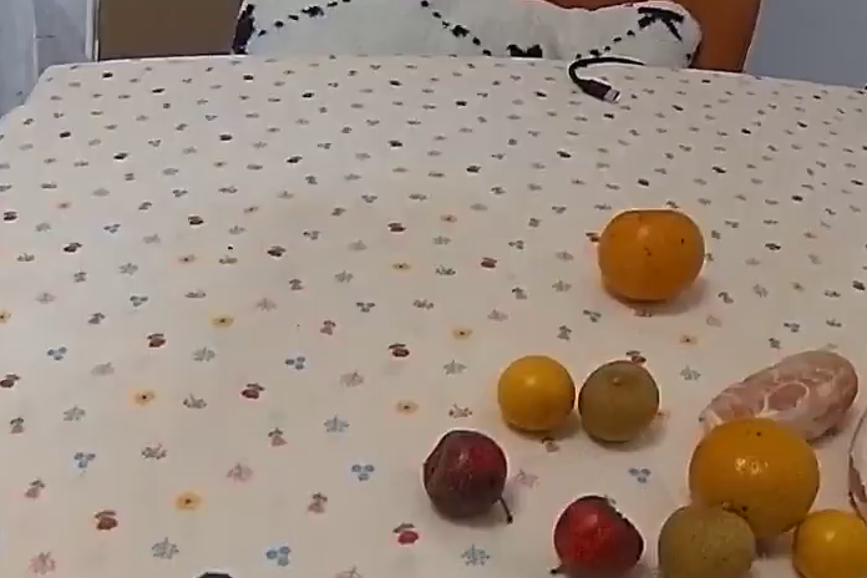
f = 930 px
Input: What would you say the width of the large orange at pixel 653,253 is? Report lengths in centimeters.
Output: The width across the large orange at pixel 653,253 works out to 4.3cm.
Input: How wide is the small brownish-green fruit at pixel 618,399, so I know how far to open the claw? Report lengths in centimeters.
Output: Edge to edge, the small brownish-green fruit at pixel 618,399 spans 2.8cm.
Input: When you look at this picture and think about how far things are from the camera, which would you say is nearer, the small brownish-green fruit at pixel 618,399 or the small red fruit at pixel 598,544?
Output: Depth-wise, of the small brownish-green fruit at pixel 618,399 and the small red fruit at pixel 598,544, the nearer is the small red fruit.
Input: Would a 1cm slot accommodate the small red fruit at pixel 598,544 widthwise? (yes/no)
Output: no
